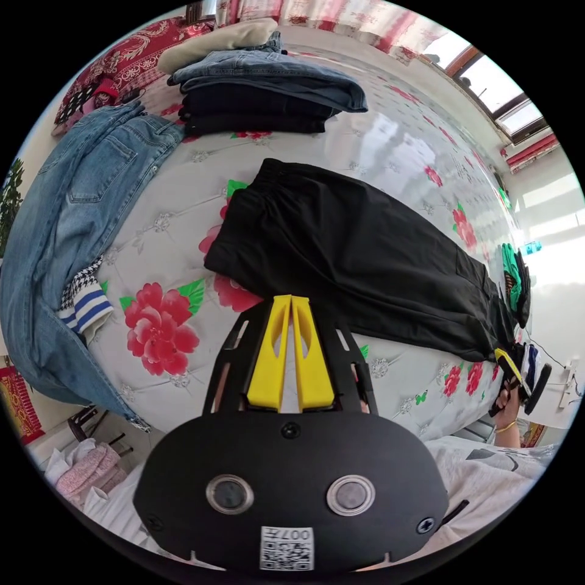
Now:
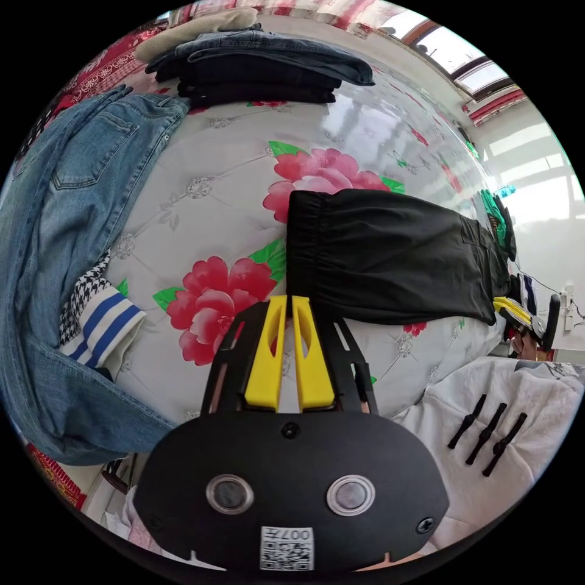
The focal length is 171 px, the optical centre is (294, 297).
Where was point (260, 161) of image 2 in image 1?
[213, 201]
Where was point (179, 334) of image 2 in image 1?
[128, 330]
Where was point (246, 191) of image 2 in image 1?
[191, 231]
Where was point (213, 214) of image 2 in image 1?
[164, 248]
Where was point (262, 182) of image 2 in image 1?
[206, 224]
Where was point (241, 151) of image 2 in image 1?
[202, 190]
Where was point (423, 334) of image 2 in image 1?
hidden
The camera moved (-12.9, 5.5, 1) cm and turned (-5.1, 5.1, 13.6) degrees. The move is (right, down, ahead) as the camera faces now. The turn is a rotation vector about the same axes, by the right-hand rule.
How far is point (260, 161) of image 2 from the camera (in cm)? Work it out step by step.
Match in image 1: (213, 201)
Lens distortion: too large to triangulate
Depth by eye ≈ 18.5 cm
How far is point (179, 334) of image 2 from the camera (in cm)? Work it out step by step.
Match in image 1: (128, 330)
Lens distortion: too large to triangulate
Depth by eye ≈ 15.9 cm
